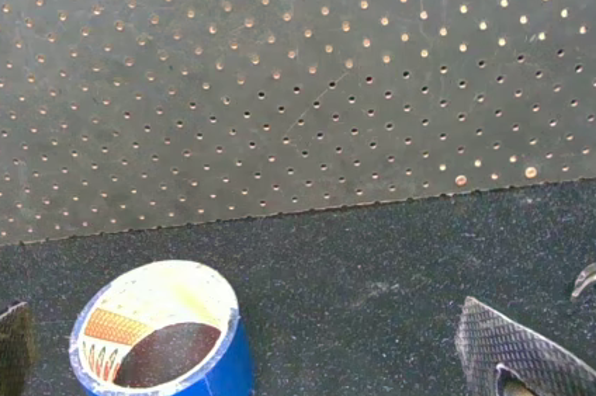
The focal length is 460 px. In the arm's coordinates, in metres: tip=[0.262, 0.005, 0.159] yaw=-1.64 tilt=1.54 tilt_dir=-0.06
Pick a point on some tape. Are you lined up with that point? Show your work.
Tape: at (159, 355)
Where the gripper would land, going straight down: below the image
Error right in the image ≈ -0.081 m
Error up in the image ≈ 0.109 m
Image right, in the arm's axes = (cos(yaw), sin(yaw)) = (cos(-1.64), sin(-1.64)) = (-0.069, -0.998)
Image up, in the arm's axes = (-sin(yaw), cos(yaw)) = (0.998, -0.069)
Move = error right × image right + error up × image up = -0.081 × (-0.069, -0.998) + 0.109 × (0.998, -0.069) = (0.114, 0.073) m
New position = tip + move = (0.262, 0.005) + (0.114, 0.073) = (0.376, 0.078) m
Distance to move = √(0.114² + 0.073²) = 0.135 m
Lined up (within 0.02 m)? 0.135 ≥ 0.02, so no
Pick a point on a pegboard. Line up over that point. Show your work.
Pegboard: at (331, 58)
Where the gripper would land, going straight down: below the image
Error right in the image ≈ 0.048 m
Error up in the image ≈ 0.241 m
Image right, in the arm's axes = (cos(yaw), sin(yaw)) = (cos(-1.64), sin(-1.64)) = (-0.069, -0.998)
Image up, in the arm's axes = (-sin(yaw), cos(yaw)) = (0.998, -0.069)
Move = error right × image right + error up × image up = 0.048 × (-0.069, -0.998) + 0.241 × (0.998, -0.069) = (0.237, -0.065) m
New position = tip + move = (0.262, 0.005) + (0.237, -0.065) = (0.499, -0.060) m
Distance to move = √(0.237² + (-0.065)²) = 0.246 m
Lined up before the move (within 0.02 m)? 0.246 ≥ 0.02, so no
